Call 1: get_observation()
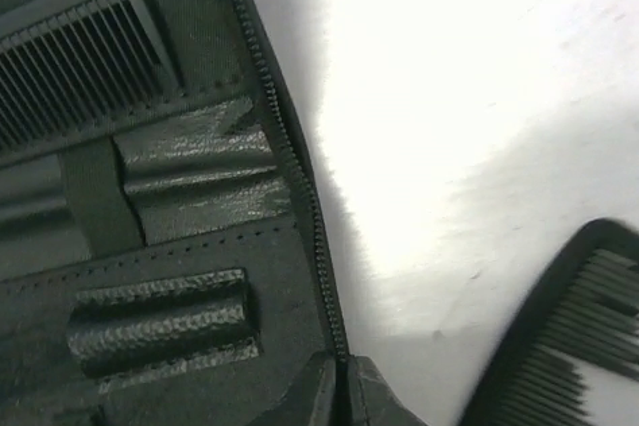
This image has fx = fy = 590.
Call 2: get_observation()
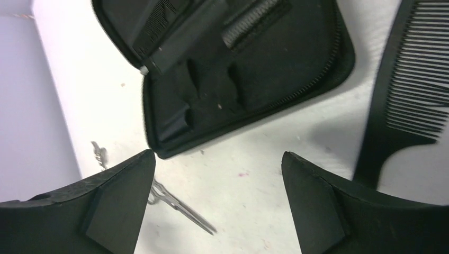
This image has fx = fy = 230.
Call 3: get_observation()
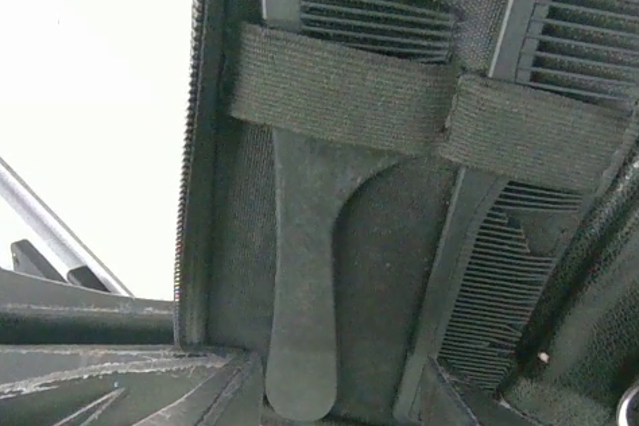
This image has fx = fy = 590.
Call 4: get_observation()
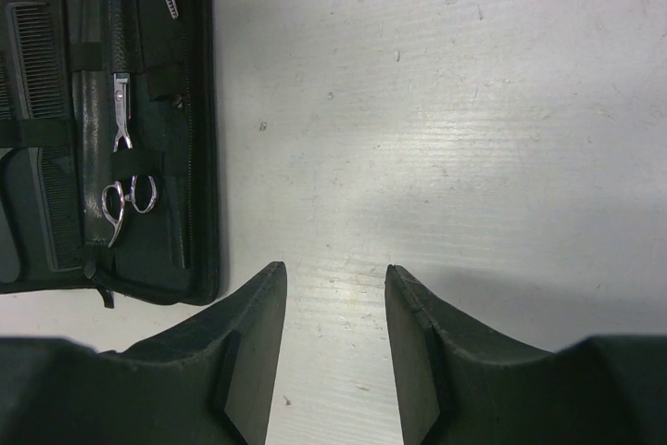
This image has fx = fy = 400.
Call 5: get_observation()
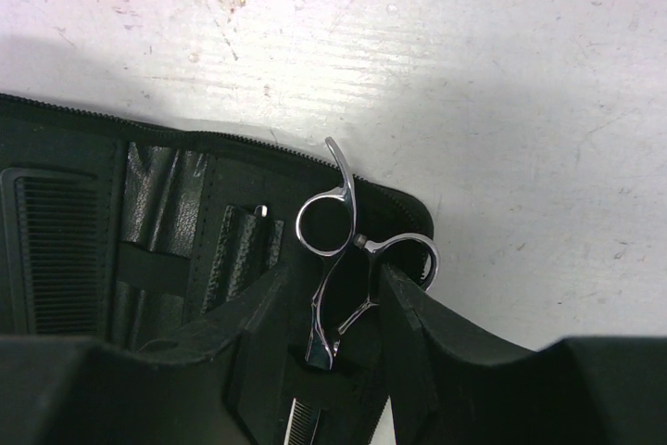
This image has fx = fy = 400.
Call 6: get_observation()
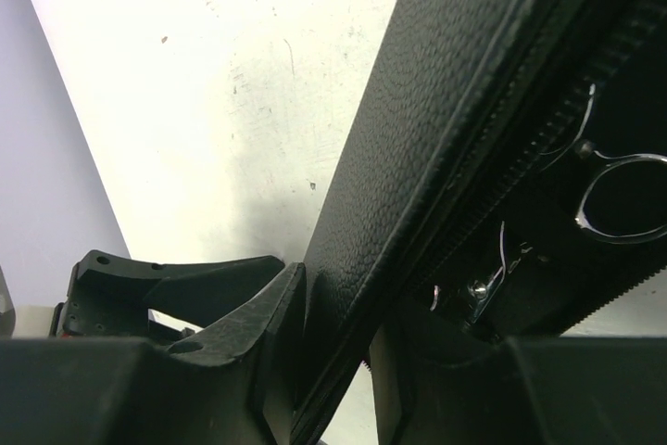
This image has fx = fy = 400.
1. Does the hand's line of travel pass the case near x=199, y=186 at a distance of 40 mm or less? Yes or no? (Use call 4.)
no
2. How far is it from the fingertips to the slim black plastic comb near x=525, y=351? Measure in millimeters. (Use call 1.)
47 mm
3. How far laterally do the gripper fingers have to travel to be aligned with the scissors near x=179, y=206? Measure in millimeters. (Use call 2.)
left by 53 mm
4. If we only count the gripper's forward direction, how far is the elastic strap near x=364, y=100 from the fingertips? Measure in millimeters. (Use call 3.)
28 mm
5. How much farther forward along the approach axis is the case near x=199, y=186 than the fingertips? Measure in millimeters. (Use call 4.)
82 mm
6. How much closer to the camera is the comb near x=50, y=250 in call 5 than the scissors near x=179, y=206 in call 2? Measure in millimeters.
143 mm
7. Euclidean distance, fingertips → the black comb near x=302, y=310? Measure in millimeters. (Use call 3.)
19 mm
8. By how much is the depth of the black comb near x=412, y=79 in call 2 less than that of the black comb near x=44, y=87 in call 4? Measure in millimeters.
151 mm
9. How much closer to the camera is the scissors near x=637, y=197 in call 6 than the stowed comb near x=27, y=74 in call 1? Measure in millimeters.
39 mm
